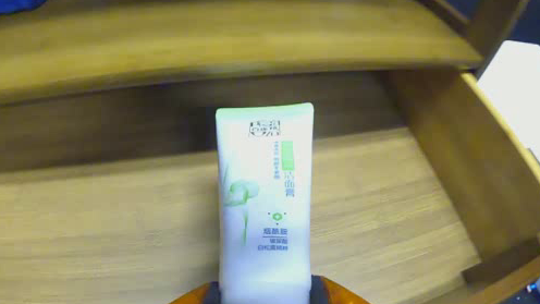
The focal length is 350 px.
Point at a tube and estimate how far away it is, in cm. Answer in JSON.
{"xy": [260, 134], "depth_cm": 15.4}
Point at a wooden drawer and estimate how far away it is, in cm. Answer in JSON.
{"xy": [33, 216], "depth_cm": 23.9}
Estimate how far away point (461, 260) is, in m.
0.271
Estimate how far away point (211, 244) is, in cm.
25.8
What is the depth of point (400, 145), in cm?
36.1
